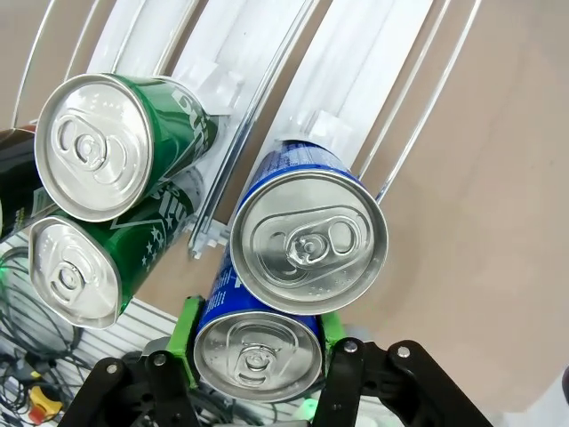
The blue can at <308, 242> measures 5 cm across.
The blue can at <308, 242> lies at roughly 10 cm from the camera.
